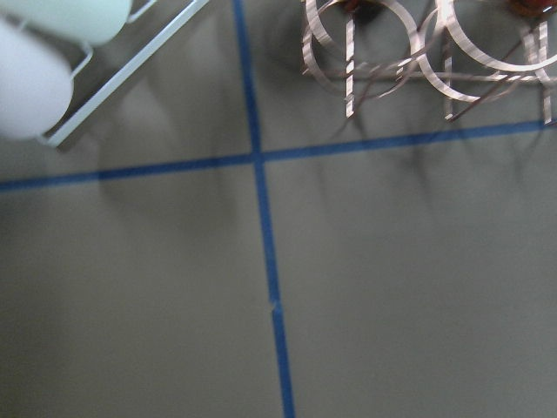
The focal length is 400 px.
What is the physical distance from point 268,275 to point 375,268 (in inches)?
3.75

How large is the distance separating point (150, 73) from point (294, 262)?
0.718 ft

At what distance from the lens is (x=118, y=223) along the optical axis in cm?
36.6

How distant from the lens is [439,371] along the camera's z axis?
35.3 centimetres

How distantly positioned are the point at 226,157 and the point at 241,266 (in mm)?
99

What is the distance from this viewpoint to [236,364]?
0.356 metres

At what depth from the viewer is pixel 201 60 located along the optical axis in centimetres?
37.5

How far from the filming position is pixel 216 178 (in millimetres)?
367

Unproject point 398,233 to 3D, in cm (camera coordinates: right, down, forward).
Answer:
(10.6, 2.0, 36.1)

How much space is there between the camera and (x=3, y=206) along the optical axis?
0.369m

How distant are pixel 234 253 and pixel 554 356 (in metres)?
0.295

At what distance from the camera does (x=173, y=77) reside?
37.4cm

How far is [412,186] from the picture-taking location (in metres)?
0.364

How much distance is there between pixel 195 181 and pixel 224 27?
147 millimetres

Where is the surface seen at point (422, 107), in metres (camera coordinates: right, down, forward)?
(0.131, -0.094, 0.369)

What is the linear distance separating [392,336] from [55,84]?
1.080 ft

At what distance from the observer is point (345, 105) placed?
0.369 meters

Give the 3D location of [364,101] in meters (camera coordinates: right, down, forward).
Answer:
(0.078, -0.100, 0.370)
